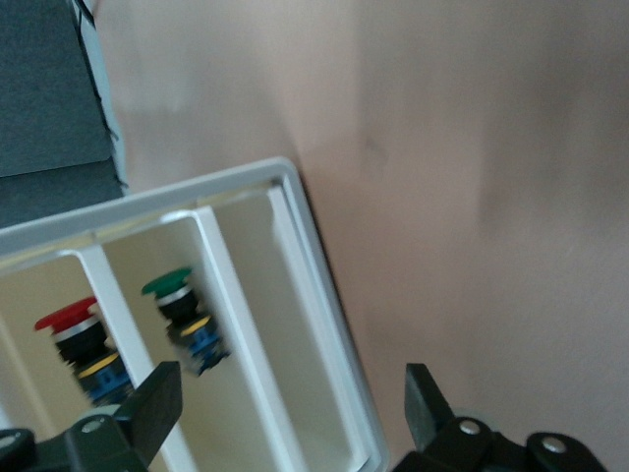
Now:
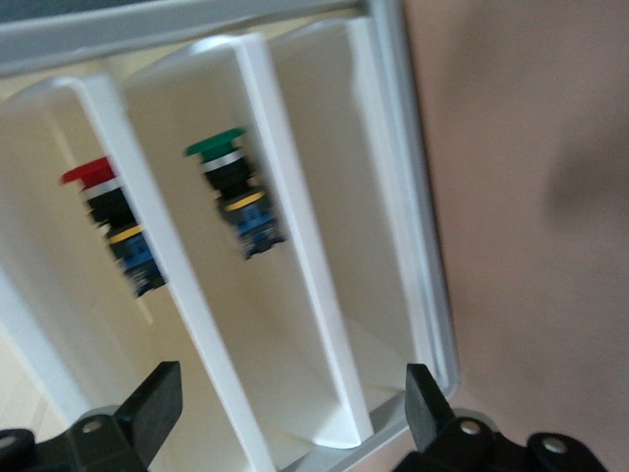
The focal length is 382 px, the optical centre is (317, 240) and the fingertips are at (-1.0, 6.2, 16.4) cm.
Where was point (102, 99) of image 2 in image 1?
[94, 261]
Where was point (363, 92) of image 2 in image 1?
[281, 235]
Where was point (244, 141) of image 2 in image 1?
[191, 277]
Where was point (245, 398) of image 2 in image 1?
out of view
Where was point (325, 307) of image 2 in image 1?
[272, 404]
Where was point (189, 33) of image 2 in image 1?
[158, 211]
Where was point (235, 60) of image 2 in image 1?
[189, 224]
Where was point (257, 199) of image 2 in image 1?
[206, 322]
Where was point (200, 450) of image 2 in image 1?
out of view
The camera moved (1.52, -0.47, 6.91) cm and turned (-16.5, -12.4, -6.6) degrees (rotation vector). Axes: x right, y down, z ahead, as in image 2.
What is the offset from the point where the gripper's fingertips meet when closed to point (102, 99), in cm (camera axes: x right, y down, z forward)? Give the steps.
In image 1: (94, 261)
Lens distortion: small
Without the rotation = (94, 261) rotated by (16.5, 12.4, 6.6) degrees = (194, 132)
Disparity in x = 194 − 102 = 92 px
Pixels from centre = 194 − 317 = -123 px
Depth = (focal length × move right − pixels from centre × move ahead) / disparity = (382 × 1.52 − (-123) × 6.91) / 92 = (580.64 − (-849.93)) / 92 = 1430.57 / 92 = 15.5 cm
Right of the camera = (x − centre x) × depth / focal length = (102 − 317) × 15.5 / 382 = -8.7 cm
Down from the camera = (y − centre y) × depth / focal length = (99 − 240) × 15.5 / 382 = -5.7 cm
Offset = (right, down, depth) − fingertips = (-8.7, -5.7, 15.5) − (-1.0, 6.2, 16.4) = (-7.7, -11.9, -0.9) cm
Between the fingers? no
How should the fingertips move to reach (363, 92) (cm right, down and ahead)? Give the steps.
In image 1: (281, 235)
Lens distortion: small
Without the rotation = (281, 235) rotated by (16.5, 12.4, 6.6) degrees = (372, 122)
Disparity in y = 122 − 92 = 30 px
Pixels from centre = 122 − 240 = -118 px
Depth = (focal length × move down − pixels from centre × move ahead) / disparity = (382 × (-0.47) − (-118) × 6.91) / 30 = (-179.54 − (-815.38)) / 30 = 635.84 / 30 = 21.2 cm
Right of the camera = (x − centre x) × depth / focal length = (363 − 317) × 21.2 / 382 = 2.6 cm
Down from the camera = (y − centre y) × depth / focal length = (92 − 240) × 21.2 / 382 = -8.2 cm
Offset = (right, down, depth) − fingertips = (2.6, -8.2, 21.2) − (-1.0, 6.2, 16.4) = (3.6, -14.4, 4.8) cm
Between the fingers? no
